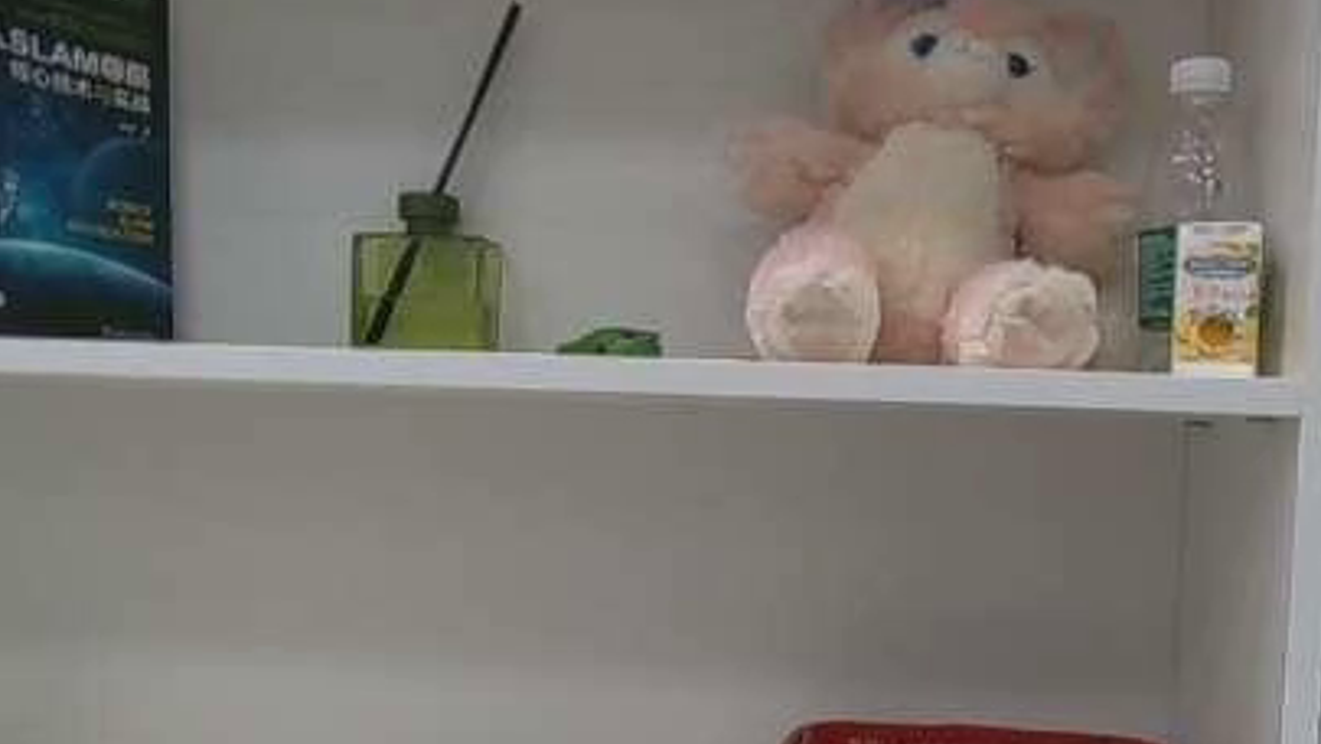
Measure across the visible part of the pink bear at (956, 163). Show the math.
Real span ≈ 21.8 cm
Edge pixels: (738, 157), (1087, 168)
Span in pixels = √((1087 - 738)² + (168 - 157)²) = 349 px
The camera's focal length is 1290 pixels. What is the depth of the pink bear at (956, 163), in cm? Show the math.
Depth = focal length × real span / span in pixels = 1290 × 21.8 / 349 = 80.6 cm
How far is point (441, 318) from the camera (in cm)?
85.6
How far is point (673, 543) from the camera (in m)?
0.89
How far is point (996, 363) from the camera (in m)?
0.67
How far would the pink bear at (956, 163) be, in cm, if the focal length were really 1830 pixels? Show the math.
Depth = focal length × real span / span in pixels = 1830 × 21.8 / 349 = 114.3 cm
